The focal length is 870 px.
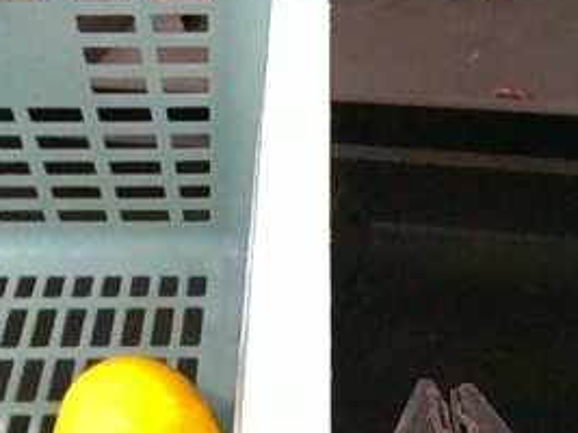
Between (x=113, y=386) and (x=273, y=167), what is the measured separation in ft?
0.479

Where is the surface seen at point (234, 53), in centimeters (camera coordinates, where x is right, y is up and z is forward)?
(-2.1, 6.5, 34.6)

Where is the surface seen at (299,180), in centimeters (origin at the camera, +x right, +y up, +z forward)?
(0.3, 0.9, 21.0)

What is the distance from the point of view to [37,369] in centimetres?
38.8

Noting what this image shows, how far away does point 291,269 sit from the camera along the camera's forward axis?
0.191 meters

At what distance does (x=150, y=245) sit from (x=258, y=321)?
0.245 meters

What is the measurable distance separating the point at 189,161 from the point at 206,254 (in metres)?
0.047

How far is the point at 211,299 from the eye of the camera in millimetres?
396

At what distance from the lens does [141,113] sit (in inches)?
15.11

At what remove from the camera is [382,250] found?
2.569 ft

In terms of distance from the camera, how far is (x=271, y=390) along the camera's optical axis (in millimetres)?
170

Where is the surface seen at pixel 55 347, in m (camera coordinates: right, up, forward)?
(-0.102, -0.058, 0.391)

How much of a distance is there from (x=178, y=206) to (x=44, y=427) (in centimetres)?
11.3

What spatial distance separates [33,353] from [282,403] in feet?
0.816

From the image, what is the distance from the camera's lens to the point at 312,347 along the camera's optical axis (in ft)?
0.582

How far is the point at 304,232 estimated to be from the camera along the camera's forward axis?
19.9 cm

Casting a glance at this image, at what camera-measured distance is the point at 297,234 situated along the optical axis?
19.9 centimetres

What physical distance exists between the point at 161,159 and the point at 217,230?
4.5cm
